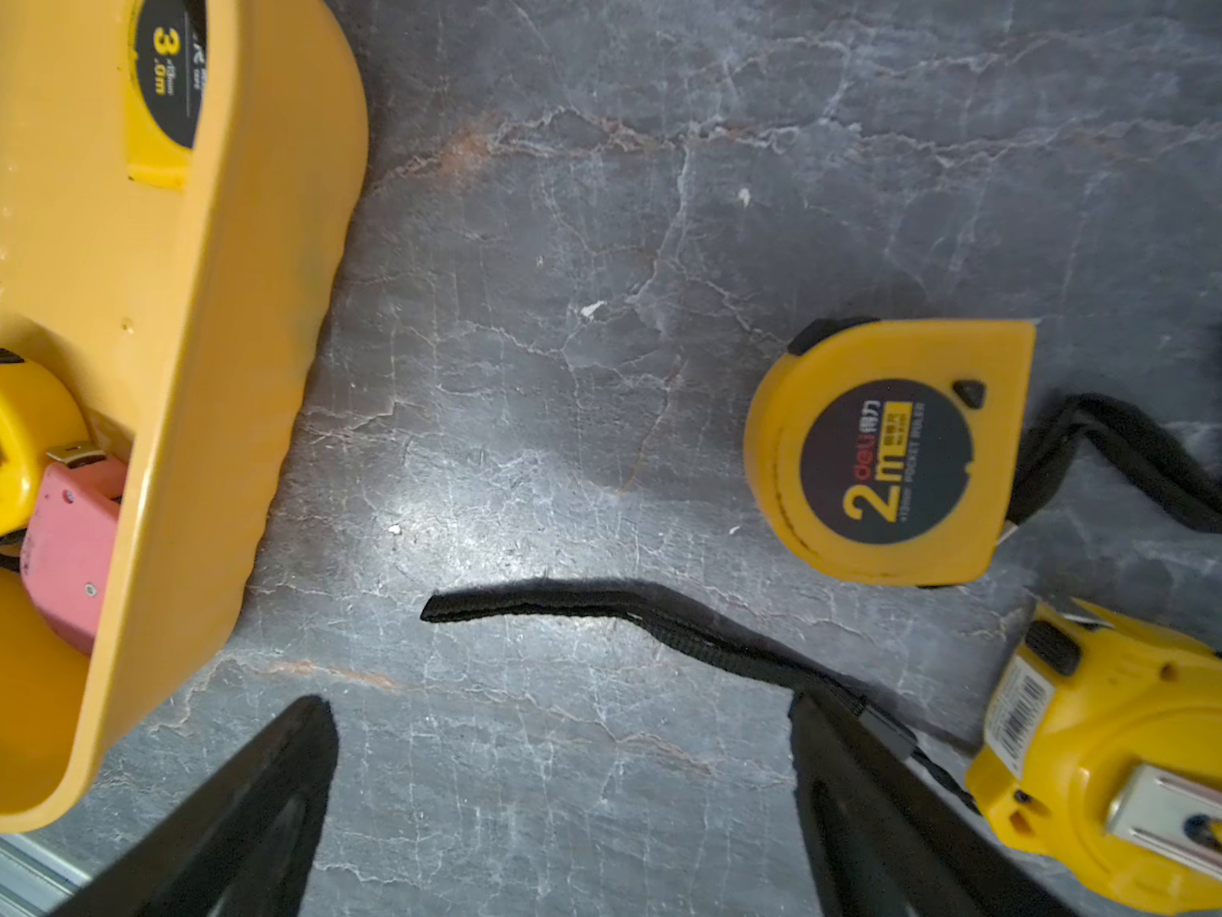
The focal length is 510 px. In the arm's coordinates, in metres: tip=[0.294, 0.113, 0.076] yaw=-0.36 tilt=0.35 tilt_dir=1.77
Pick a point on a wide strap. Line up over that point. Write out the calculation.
Wide strap: pixel (629, 614)
Going straight down, the gripper lands at: (602, 579)
Gap right in the picture ≈ 0.009 m
Gap up in the picture ≈ -0.009 m
Picture right, in the arm's axes = (cos(yaw), sin(yaw)) = (cos(-0.36), sin(-0.36)) = (0.936, -0.352)
Picture up, in the arm's axes = (-sin(yaw), cos(yaw)) = (0.352, 0.936)
Move = gap right × picture right + gap up × picture up = 0.009 × (0.936, -0.352) + (-0.009) × (0.352, 0.936) = (0.005, -0.012) m
New position = tip + move = (0.294, 0.113) + (0.005, -0.012) = (0.299, 0.101) m
Distance to move = √(0.005² + (-0.012)²) = 0.013 m
Already lined up (within 0.02 m)? 0.013 < 0.02, so yes
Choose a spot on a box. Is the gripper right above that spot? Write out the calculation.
Box: pixel (231, 397)
Going straight down, the gripper lands at: (602, 579)
Gap right in the picture ≈ -0.089 m
Gap up in the picture ≈ 0.055 m
Picture right, in the arm's axes = (cos(yaw), sin(yaw)) = (cos(-0.36), sin(-0.36)) = (0.936, -0.352)
Picture up, in the arm's axes = (-sin(yaw), cos(yaw)) = (0.352, 0.936)
Move = gap right × picture right + gap up × picture up = -0.089 × (0.936, -0.352) + 0.055 × (0.352, 0.936) = (-0.064, 0.083) m
New position = tip + move = (0.294, 0.113) + (-0.064, 0.083) = (0.230, 0.196) m
Distance to move = √((-0.064)² + 0.083²) = 0.105 m
Lined up (within 0.02 m)? 0.105 ≥ 0.02, so no
